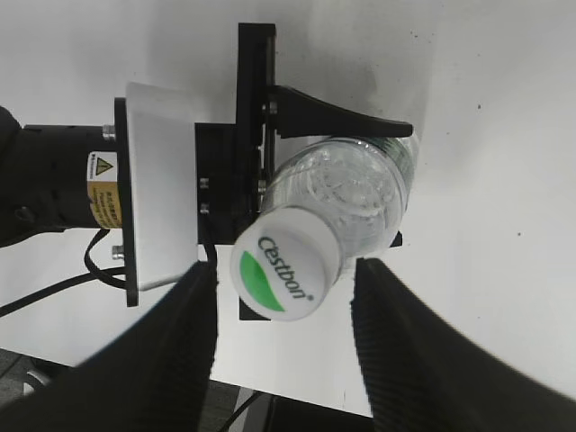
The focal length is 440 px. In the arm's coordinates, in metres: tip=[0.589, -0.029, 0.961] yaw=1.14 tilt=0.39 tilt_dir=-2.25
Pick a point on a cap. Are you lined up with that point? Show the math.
Cap: at (285, 263)
Spot straight below the gripper: (290, 285)
Gap right in the picture ≈ -0.002 m
Gap up in the picture ≈ 0.006 m
Picture right, in the arm's axes = (cos(yaw), sin(yaw)) = (cos(1.14), sin(1.14)) = (0.418, 0.909)
Picture up, in the arm's axes = (-sin(yaw), cos(yaw)) = (-0.909, 0.418)
Move = gap right · picture right + gap up · picture up = -0.002 · (0.418, 0.909) + 0.006 · (-0.909, 0.418) = (-0.006, 0.001) m
New position = tip + move = (0.589, -0.029) + (-0.006, 0.001) = (0.583, -0.028) m
Distance to move = √((-0.006)² + 0.001²) = 0.006 m
Lined up (within 0.02 m)? 0.006 < 0.02, so yes
